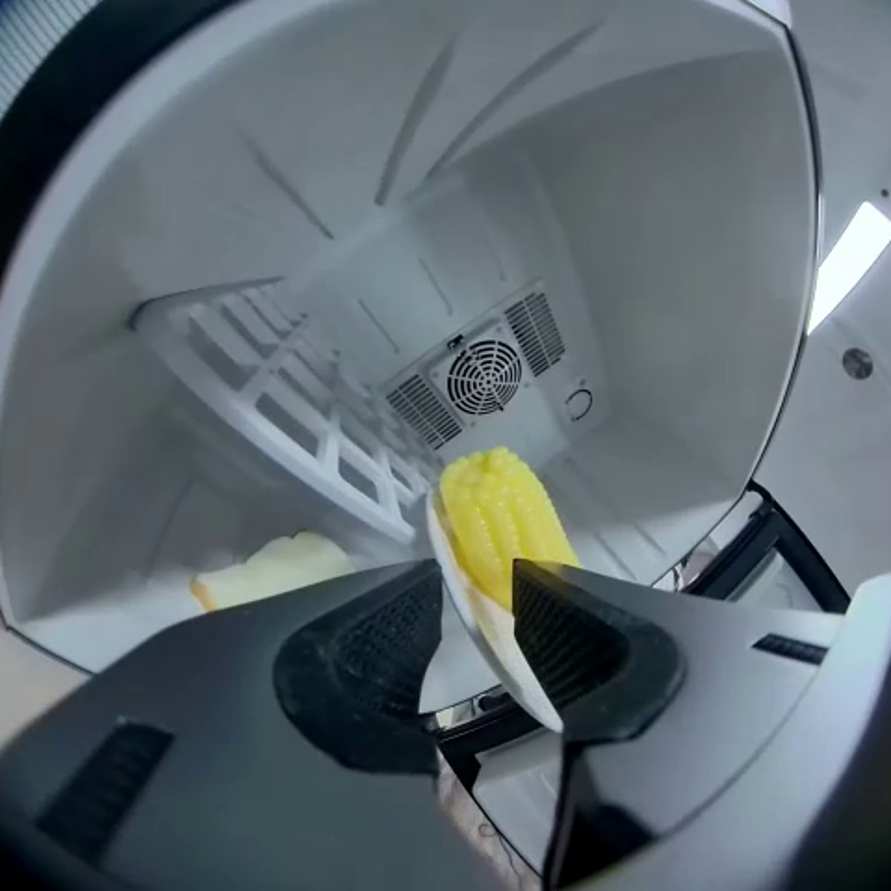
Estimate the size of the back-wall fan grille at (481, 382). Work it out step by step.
Real size ≈ 8.0 cm
Endpoints: (466, 414), (501, 343)
Apparent size = √((501 - 466)² + (414 - 343)²) = 79 px
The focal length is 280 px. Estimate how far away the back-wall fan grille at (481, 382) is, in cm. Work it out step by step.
Distance = focal length · real size / apparent size = 280 · 8.0 / 79 = 28.4 cm
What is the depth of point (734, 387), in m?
0.17
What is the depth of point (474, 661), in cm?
24.5
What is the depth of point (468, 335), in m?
0.25
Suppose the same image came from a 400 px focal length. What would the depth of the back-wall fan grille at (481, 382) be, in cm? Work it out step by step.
Distance = focal length · real size / apparent size = 400 · 8.0 / 79 = 40.5 cm
